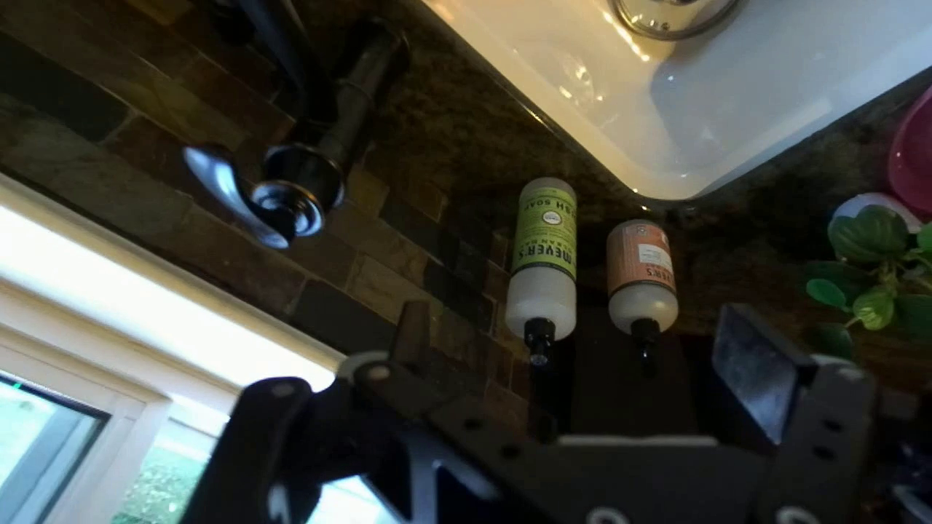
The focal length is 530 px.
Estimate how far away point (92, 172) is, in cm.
35.8
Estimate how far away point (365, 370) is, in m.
0.114
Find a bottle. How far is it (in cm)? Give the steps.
Pixel: (542, 286)
Edge pixels: (512, 271), (575, 272)
Span in the image = sqrt((575 - 512)^2 + (272 - 271)^2) = 63 px
True span: about 5.7 cm
Depth = focal length * true span / span in the image = 530 * 5.7 / 63 = 48.0 cm
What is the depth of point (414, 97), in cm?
52.5
